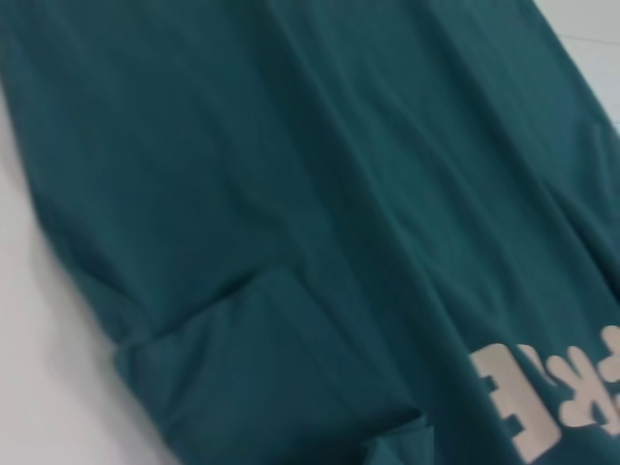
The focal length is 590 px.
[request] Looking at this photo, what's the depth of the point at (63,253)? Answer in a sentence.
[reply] The camera is 9.1 inches from the point at (63,253).
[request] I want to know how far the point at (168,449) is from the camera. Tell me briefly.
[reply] About 8.3 inches from the camera.
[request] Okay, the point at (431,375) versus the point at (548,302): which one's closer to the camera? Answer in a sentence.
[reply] The point at (431,375) is closest.
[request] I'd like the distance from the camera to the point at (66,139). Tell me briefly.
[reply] Around 10.2 inches.
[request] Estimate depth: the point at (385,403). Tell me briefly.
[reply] Around 10.0 inches.
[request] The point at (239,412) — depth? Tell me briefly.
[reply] Close to 8.8 inches.
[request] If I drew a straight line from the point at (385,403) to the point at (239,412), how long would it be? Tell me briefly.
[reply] 2.6 inches or so.
